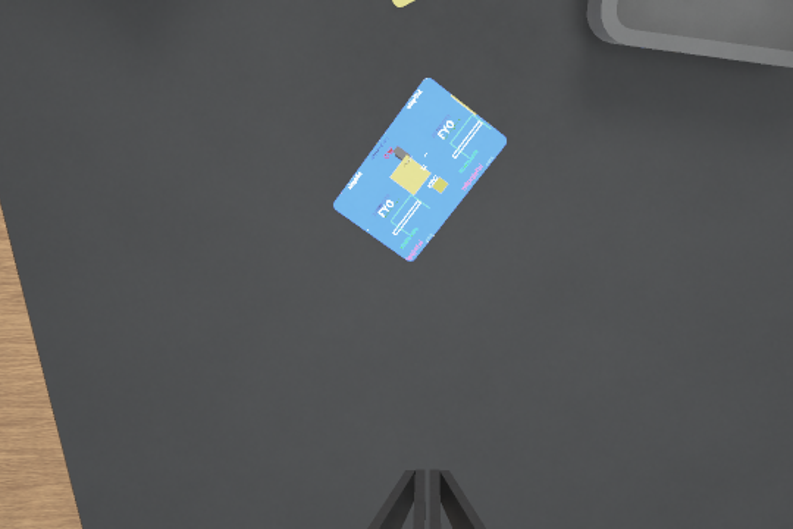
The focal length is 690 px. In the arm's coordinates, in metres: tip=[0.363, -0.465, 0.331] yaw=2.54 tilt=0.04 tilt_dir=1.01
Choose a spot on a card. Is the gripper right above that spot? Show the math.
Card: pixel (420, 171)
Where the gripper would land: (429, 170)
Error right in the picture: about -0.004 m
Error up in the picture: about 0.000 m
Picture right, in the arm's axes = (cos(yaw), sin(yaw)) = (cos(2.54), sin(2.54)) = (-0.824, 0.566)
Picture up, in the arm's axes = (-sin(yaw), cos(yaw)) = (-0.566, -0.824)
Move = error right * picture right + error up * picture up = -0.004 * (-0.824, 0.566) + 0.000 * (-0.566, -0.824) = (0.003, -0.002) m
Target = tip + move = (0.363, -0.465) + (0.003, -0.002) = (0.366, -0.467) m
Distance to move = sqrt(0.003^2 + (-0.002)^2) = 0.004 m
Lined up (within 0.02 m)? 0.004 < 0.02, so yes
